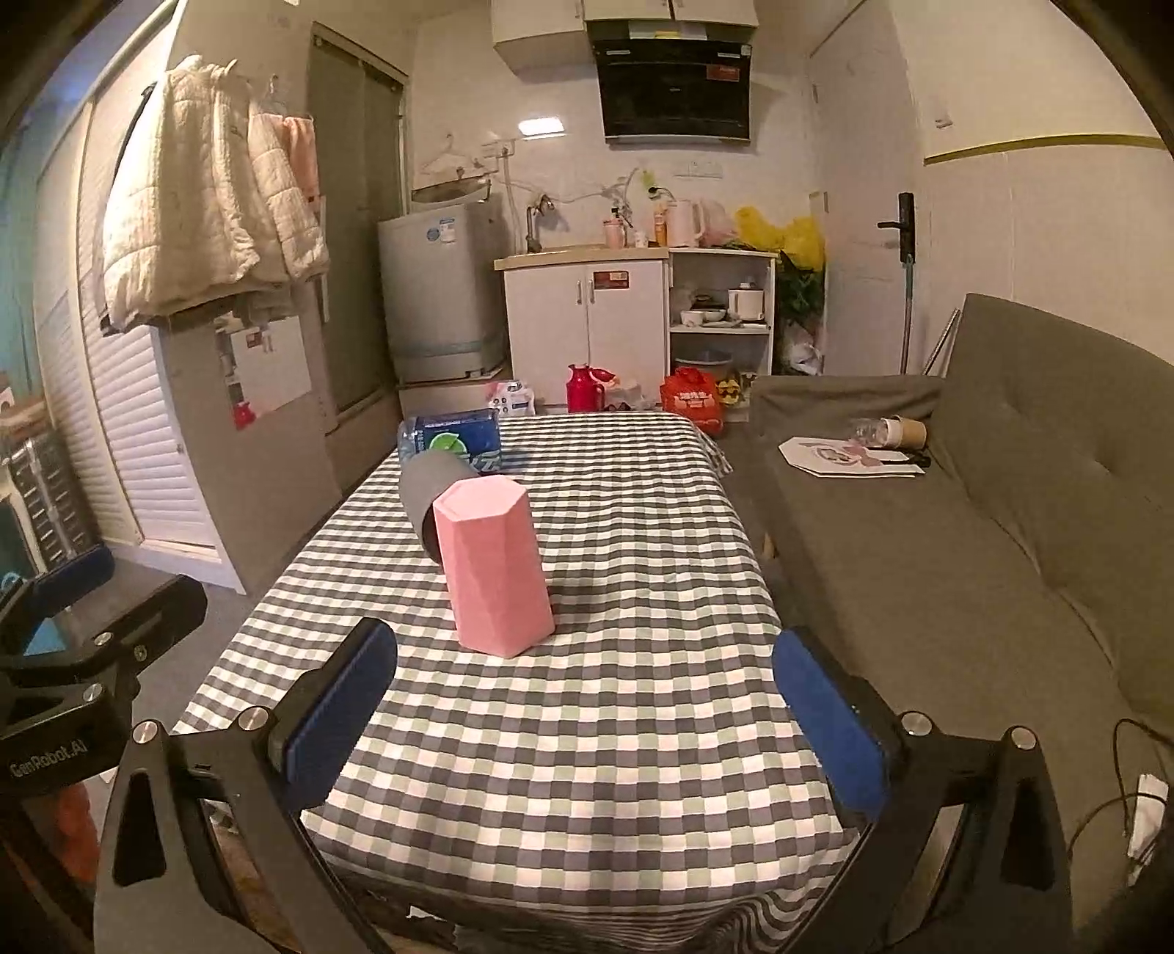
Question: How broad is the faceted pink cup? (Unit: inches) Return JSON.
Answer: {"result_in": 2.1}

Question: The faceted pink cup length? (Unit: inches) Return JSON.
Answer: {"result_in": 4.3}

